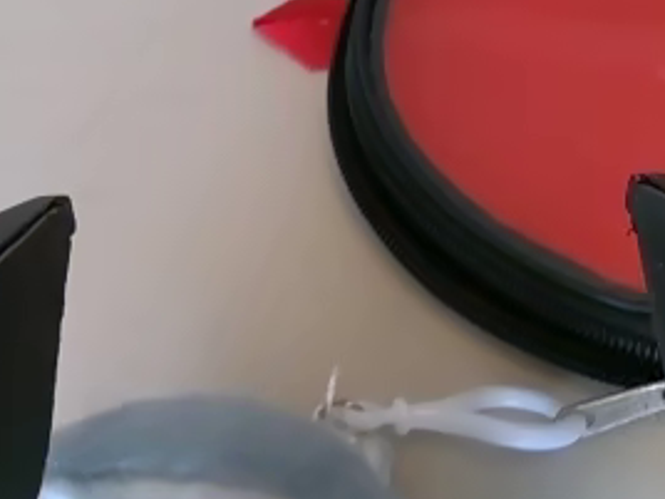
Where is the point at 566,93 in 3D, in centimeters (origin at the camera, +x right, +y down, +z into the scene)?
(5.8, -3.9, 24.3)

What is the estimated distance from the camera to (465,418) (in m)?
0.21

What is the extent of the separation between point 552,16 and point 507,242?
70 millimetres

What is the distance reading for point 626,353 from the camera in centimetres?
20.7

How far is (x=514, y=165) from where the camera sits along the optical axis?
9.26 inches

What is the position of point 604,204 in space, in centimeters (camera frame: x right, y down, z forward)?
(6.1, -1.0, 22.6)

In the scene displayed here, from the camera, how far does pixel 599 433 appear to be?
0.21m

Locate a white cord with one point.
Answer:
(477, 405)

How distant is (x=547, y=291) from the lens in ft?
0.70

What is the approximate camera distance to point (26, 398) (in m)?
0.10

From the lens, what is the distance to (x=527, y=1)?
258 mm

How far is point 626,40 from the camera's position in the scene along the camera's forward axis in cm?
24.6

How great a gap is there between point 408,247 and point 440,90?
45 millimetres
